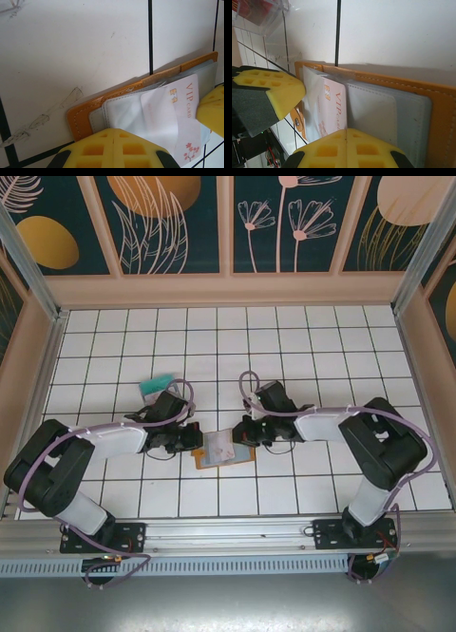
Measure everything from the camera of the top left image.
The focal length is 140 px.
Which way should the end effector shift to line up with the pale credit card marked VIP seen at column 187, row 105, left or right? right
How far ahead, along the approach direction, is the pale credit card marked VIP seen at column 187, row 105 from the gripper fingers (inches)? 1.1 inches
